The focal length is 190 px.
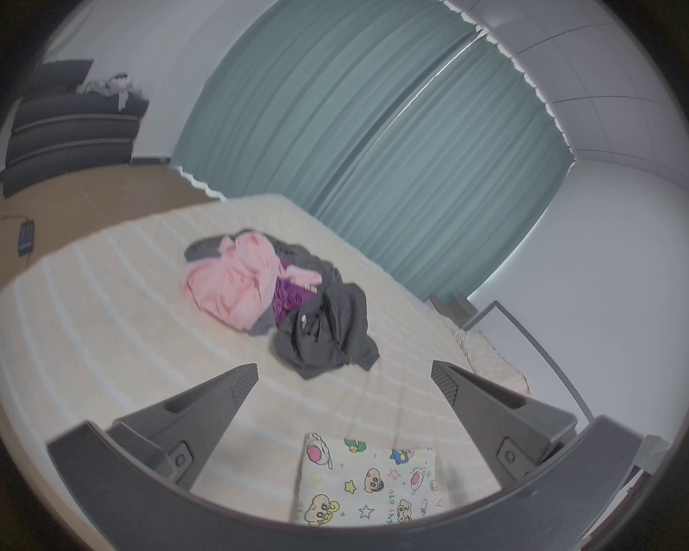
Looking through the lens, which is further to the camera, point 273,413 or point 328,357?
point 328,357

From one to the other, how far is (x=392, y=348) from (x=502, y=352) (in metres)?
1.25

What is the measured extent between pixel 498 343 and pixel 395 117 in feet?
6.39

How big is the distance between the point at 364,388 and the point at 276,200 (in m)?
1.04

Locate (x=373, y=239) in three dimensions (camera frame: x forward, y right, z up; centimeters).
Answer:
(154.6, 25.1, 30.3)

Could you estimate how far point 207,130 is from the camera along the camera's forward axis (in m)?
1.11

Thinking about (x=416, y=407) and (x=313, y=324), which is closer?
(x=313, y=324)

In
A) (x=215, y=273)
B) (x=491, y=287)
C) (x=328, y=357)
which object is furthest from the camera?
(x=491, y=287)

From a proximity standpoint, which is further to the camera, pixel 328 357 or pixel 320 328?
pixel 320 328

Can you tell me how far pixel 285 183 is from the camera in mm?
1355

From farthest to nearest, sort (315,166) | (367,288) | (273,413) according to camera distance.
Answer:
(315,166), (367,288), (273,413)

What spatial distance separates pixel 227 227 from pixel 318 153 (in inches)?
43.00

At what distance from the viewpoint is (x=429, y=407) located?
1.497 feet

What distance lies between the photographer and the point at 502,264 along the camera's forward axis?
5.162ft

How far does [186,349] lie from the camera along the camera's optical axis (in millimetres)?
215

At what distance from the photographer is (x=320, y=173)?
1322 mm

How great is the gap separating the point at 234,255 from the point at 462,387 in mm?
357

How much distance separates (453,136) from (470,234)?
33.97 inches

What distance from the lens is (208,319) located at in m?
0.28

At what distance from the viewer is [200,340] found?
242mm

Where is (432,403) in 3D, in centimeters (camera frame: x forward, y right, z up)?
(47.9, 27.7, -40.2)

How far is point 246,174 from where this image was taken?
4.297ft

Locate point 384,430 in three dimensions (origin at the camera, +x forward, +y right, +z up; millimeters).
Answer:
(318, 87, -329)
